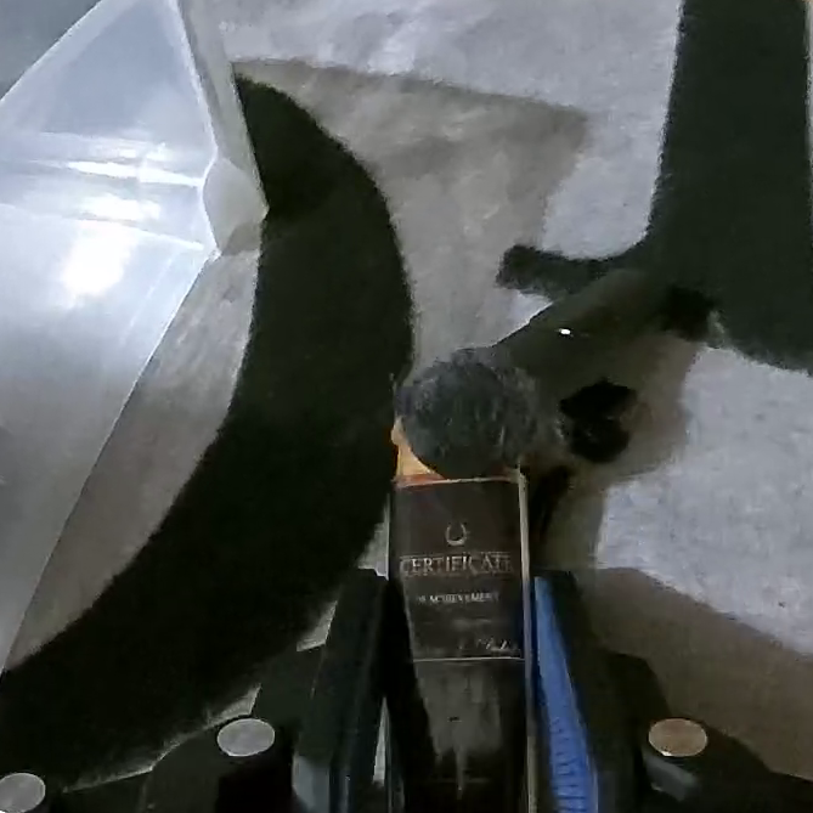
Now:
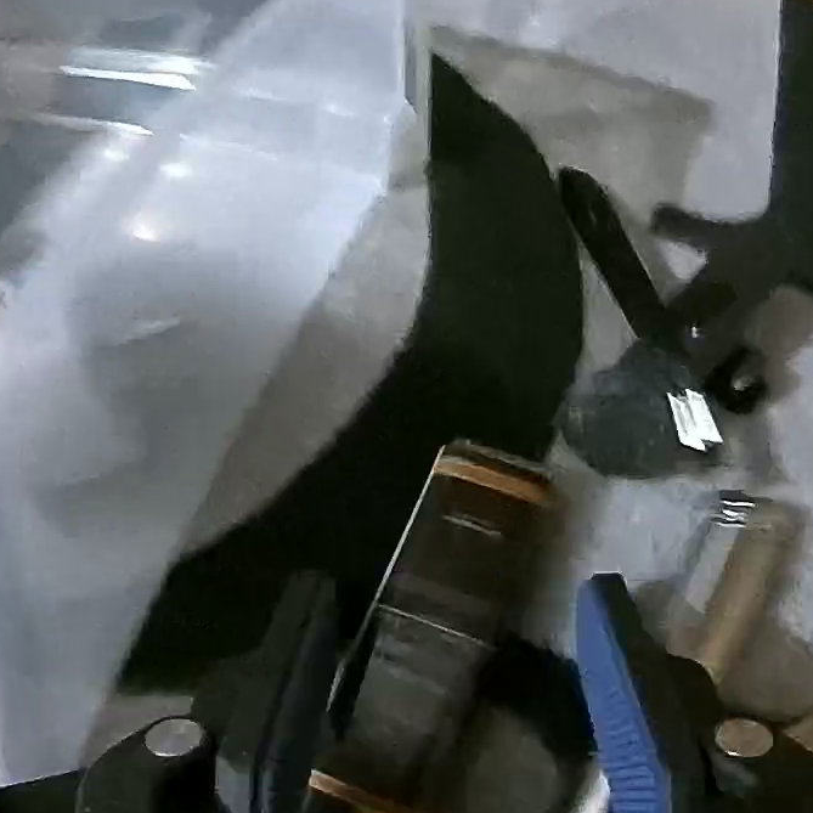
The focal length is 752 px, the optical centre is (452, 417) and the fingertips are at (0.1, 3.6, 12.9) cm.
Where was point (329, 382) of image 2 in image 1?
[146, 479]
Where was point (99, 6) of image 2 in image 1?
out of view
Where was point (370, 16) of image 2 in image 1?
[157, 75]
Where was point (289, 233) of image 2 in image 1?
[113, 315]
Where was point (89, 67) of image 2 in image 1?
out of view
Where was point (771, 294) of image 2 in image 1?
[645, 340]
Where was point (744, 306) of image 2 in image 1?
[611, 355]
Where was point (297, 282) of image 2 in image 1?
[119, 369]
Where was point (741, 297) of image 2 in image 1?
[608, 345]
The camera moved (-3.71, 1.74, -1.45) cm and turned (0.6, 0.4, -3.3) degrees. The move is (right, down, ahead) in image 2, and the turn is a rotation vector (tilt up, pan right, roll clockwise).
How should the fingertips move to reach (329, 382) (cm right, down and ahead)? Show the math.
Match in image 1: (146, 479)
Lens distortion: too large to triangulate
Depth by eye ~ 15.4 cm
Right of the camera = (x - centre x) * depth / focal length = (329 - 452) * 15.4 / 752 = -2.5 cm
Down from the camera = (y - centre y) * depth / focal length = (382 - 417) * 15.4 / 752 = -0.7 cm
Offset = (right, down, depth) - fingertips = (-2.5, -0.7, 15.4) - (0.1, 3.6, 12.9) = (-2.6, -4.3, 2.5) cm
Between the fingers? no
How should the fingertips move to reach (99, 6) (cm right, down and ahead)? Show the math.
Match in image 1: out of view, so can't triangulate
Depth by eye ~ 16.9 cm
Right of the camera ~ -9.8 cm
Down from the camera ~ -11.4 cm
Offset = (right, down, depth) - fingertips = (-9.8, -11.4, 16.9) - (0.1, 3.6, 12.9) = (-9.9, -15.0, 4.0) cm
Between the fingers? no
